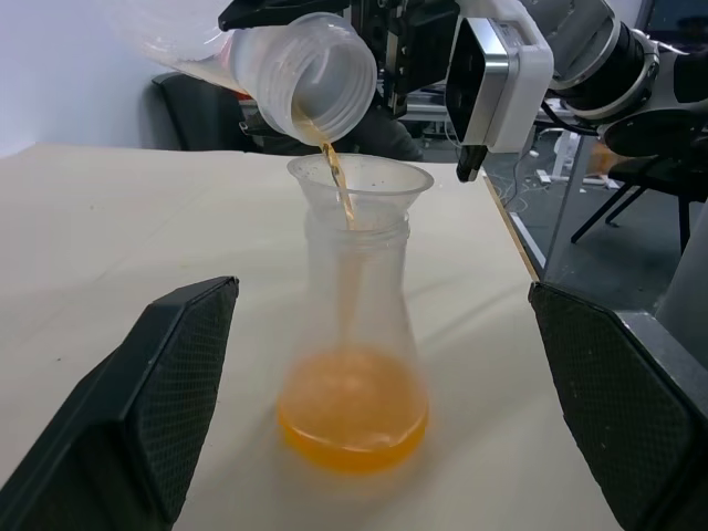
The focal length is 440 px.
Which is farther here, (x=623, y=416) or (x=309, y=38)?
(x=309, y=38)

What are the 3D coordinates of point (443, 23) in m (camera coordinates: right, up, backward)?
(0.036, 0.098, -0.174)

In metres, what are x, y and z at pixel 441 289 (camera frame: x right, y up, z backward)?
(0.074, -0.018, -0.363)

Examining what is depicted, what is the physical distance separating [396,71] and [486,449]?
0.632 ft

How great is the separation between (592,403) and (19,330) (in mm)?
359

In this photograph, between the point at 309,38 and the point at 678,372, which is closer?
the point at 678,372

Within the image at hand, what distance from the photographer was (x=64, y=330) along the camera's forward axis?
0.305 metres

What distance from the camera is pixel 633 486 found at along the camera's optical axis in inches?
2.56

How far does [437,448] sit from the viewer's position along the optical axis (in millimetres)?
228

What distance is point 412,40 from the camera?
0.579 feet

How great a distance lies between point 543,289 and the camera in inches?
3.87

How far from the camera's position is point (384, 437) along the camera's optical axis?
0.720 feet

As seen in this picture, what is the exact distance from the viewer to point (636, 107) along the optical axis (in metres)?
0.293

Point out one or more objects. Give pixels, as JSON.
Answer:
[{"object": "orange liquid", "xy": [352, 410]}, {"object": "funnel", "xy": [360, 183]}]

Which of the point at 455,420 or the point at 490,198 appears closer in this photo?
the point at 455,420

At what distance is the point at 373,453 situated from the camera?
0.700 ft

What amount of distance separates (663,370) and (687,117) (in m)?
0.324

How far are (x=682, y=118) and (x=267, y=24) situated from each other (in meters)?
0.292
